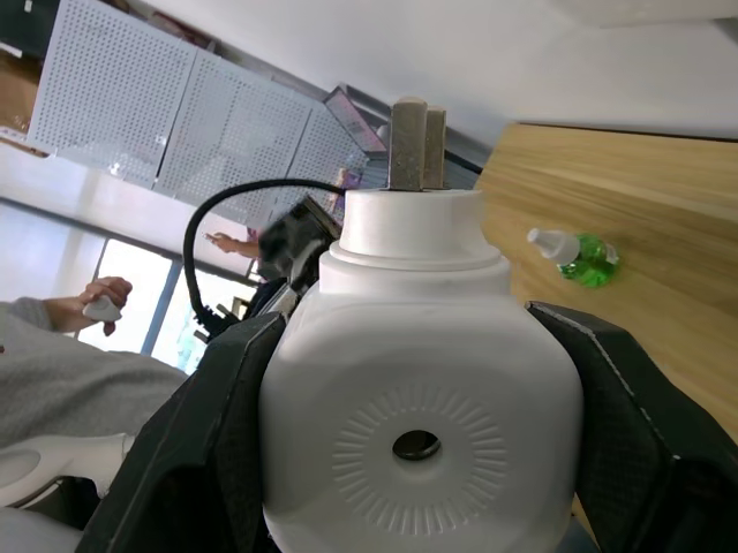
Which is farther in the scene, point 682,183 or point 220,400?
point 682,183

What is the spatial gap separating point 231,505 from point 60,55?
5.491ft

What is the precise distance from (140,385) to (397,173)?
32.60 inches

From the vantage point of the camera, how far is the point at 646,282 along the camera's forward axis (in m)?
0.37

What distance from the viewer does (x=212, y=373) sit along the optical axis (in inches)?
2.84

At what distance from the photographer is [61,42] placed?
4.253ft

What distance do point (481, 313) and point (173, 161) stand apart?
158.6cm

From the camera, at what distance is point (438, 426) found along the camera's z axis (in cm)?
7.6

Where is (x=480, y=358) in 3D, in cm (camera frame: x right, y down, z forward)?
(1.8, 1.4, 7.2)

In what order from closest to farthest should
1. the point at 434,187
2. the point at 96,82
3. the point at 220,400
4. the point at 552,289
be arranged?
1. the point at 220,400
2. the point at 434,187
3. the point at 552,289
4. the point at 96,82

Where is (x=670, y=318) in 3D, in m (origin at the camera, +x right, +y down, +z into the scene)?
(0.234, 0.034, 0.344)

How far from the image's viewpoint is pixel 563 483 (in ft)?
0.25

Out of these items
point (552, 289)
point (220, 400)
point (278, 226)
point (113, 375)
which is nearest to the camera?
point (220, 400)

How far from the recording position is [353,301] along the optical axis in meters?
0.08

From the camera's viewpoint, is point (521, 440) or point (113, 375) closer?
point (521, 440)

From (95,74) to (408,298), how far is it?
1629 millimetres

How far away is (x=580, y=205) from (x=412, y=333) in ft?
1.51

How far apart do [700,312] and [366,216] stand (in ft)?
1.14

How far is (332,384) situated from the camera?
73mm

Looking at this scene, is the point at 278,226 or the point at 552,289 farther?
the point at 552,289

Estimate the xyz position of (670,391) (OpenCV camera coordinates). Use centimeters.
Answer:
(4.4, 1.7, 6.4)

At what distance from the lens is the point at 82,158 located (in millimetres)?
1420

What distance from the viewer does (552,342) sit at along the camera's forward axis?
0.08 meters
